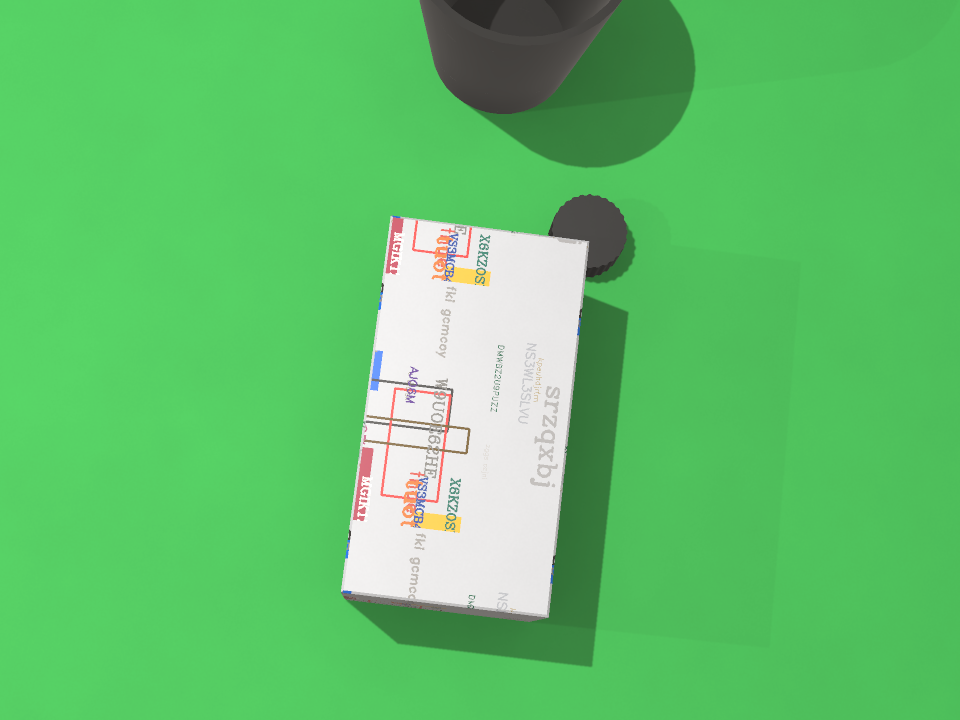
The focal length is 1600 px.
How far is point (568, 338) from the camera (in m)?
0.53
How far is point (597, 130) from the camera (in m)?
0.61
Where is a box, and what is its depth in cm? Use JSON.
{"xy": [466, 421], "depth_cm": 52.2}
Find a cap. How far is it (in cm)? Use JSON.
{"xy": [592, 227], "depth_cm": 59.1}
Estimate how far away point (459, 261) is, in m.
0.53
